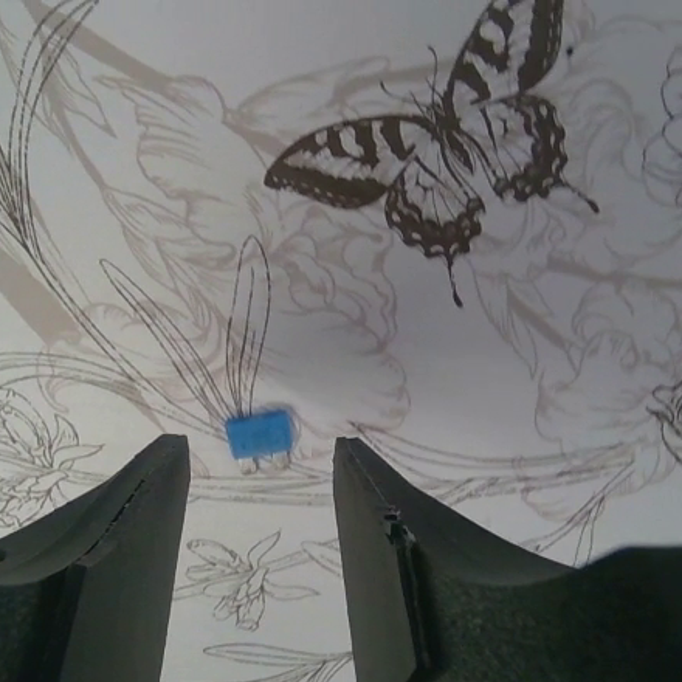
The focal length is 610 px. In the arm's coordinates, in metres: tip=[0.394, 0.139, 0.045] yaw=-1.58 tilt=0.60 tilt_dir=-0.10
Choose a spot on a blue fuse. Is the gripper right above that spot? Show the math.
Blue fuse: at (259, 434)
Going straight down, the gripper lands at: (244, 403)
Gap right in the picture: about 0.004 m
Gap up in the picture: about -0.009 m
Picture right, in the arm's axes = (cos(yaw), sin(yaw)) = (cos(-1.58), sin(-1.58)) = (-0.009, -1.000)
Picture up, in the arm's axes = (-sin(yaw), cos(yaw)) = (1.000, -0.009)
Move = gap right * picture right + gap up * picture up = 0.004 * (-0.009, -1.000) + (-0.009) * (1.000, -0.009) = (-0.009, -0.004) m
Goal = tip + move = (0.394, 0.139) + (-0.009, -0.004) = (0.385, 0.135) m
Length of the move = sqrt((-0.009)^2 + (-0.004)^2) = 0.010 m
Lined up (within 0.02 m)? 0.010 < 0.02, so yes
